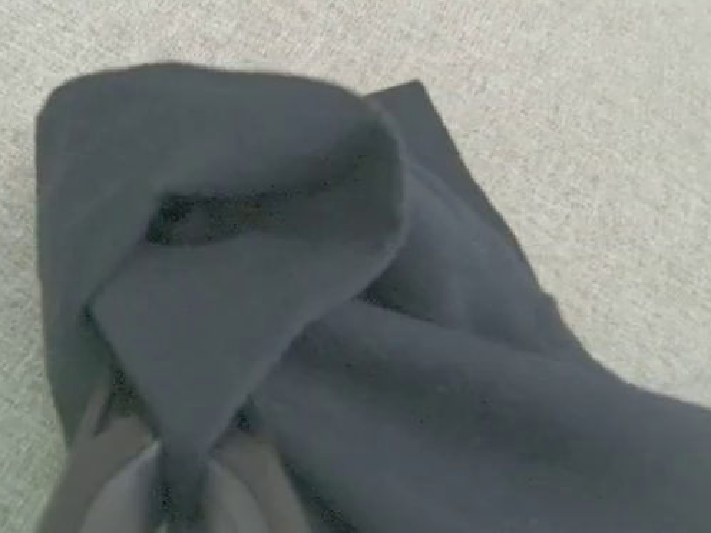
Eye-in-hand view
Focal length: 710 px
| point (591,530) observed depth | 0.173 m. |
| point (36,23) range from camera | 0.185 m. |
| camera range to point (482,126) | 0.235 m. |
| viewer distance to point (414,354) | 0.166 m. |
